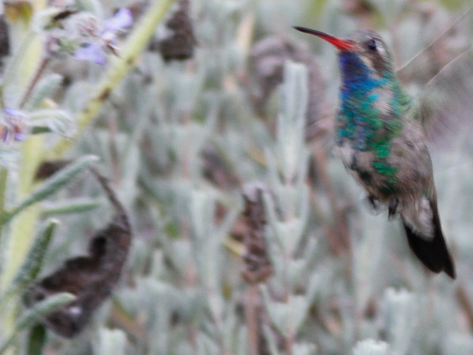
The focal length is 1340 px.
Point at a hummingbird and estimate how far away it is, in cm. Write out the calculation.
Position in the image: (387, 144)
Edge pixels: (344, 37), (435, 271)
Size in pixels = sqrt((435 - 344)^2 + (271 - 37)^2) = 251 px
True size: about 8.5 cm
Depth = focal length * true size / size in pixels = 1340 * 8.5 / 251 = 45.4 cm
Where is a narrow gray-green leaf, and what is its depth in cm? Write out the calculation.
Position in the image: (54, 183)
Edge pixels: (6, 217), (93, 155)
Size in pixels = sqrt((93 - 6)^2 + (217 - 155)^2) = 107 px
True size: about 2.9 cm
Depth = focal length * true size / size in pixels = 1340 * 2.9 / 107 = 36.3 cm
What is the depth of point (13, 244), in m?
0.388
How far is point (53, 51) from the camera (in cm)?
36.8
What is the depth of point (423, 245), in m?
0.443
